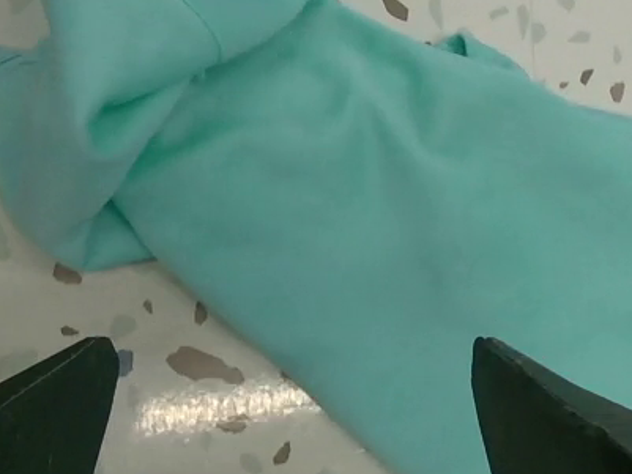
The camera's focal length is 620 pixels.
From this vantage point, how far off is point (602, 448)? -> 8.1 centimeters.
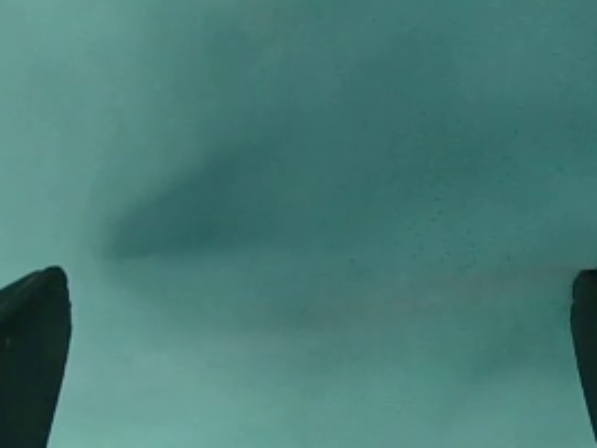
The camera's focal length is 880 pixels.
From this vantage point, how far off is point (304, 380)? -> 17.0 centimeters.
